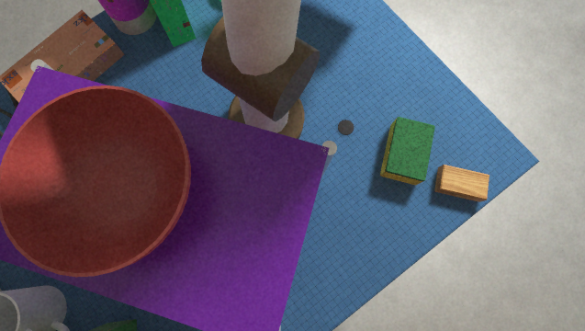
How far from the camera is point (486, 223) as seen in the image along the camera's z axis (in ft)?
3.98

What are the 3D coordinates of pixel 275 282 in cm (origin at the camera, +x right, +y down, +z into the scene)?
(-1.7, 11.6, 37.5)

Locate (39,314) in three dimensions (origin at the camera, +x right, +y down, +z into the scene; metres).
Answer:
(-0.329, 0.194, 0.472)

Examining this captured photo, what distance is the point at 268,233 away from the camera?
1.264 ft

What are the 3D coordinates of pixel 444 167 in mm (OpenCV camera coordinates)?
(224, 3, 579)

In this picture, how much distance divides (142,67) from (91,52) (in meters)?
0.08

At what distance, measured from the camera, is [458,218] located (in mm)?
585

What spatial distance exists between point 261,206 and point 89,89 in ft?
0.66

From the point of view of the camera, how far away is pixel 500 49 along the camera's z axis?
135.3 cm

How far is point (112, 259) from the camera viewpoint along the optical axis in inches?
13.26

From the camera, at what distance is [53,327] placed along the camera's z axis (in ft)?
1.65

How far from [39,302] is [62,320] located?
67 millimetres

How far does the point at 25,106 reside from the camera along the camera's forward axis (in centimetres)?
40.7

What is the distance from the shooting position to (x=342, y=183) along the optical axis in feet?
1.94

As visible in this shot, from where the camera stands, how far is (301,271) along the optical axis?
0.56 metres
